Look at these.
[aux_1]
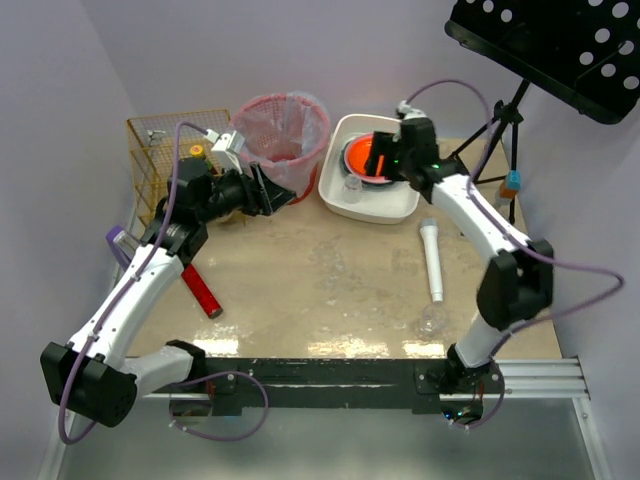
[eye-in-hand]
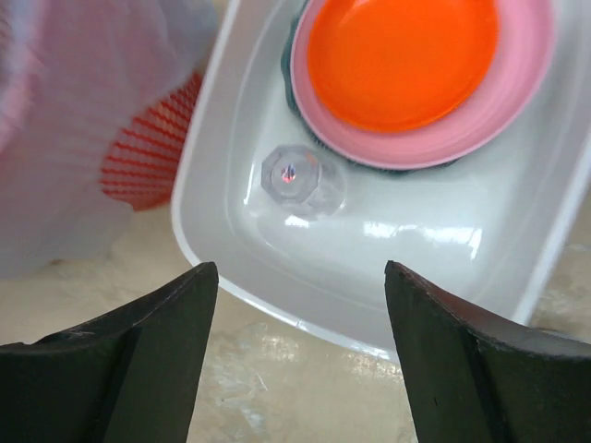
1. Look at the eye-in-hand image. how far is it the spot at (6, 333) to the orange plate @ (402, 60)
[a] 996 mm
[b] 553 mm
[b] 553 mm
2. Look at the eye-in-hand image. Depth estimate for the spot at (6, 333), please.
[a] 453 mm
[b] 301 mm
[a] 453 mm
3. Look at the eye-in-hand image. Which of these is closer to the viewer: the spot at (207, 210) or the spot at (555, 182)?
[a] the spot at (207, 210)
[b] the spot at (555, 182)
[b] the spot at (555, 182)
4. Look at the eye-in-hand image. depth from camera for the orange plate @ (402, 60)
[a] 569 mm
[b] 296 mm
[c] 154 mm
[b] 296 mm
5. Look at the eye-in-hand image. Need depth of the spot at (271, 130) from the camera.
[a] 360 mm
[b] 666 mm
[a] 360 mm
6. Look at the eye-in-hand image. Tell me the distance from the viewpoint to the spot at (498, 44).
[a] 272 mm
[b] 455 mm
[a] 272 mm
